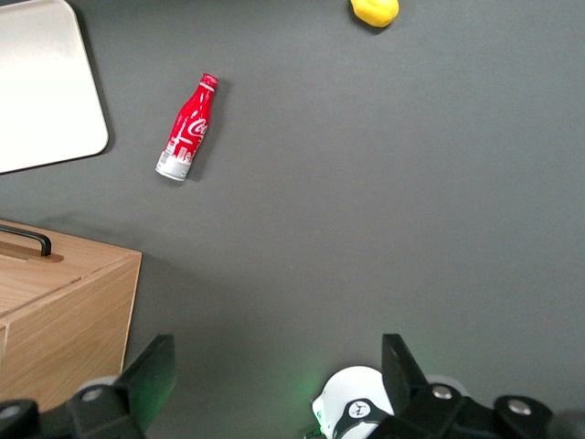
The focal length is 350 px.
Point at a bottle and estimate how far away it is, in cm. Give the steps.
Position in the image: (189, 127)
Opposite edges: (169, 176), (211, 76)
Apparent size = √((211 - 169)² + (176 - 76)²) = 108 px
Actual size ≈ 18.5 cm
Depth = focal length · actual size / apparent size = 350 · 18.5 / 108 = 60.0 cm
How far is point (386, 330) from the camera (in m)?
0.69
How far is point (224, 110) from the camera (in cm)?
63.2
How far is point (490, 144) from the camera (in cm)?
64.1
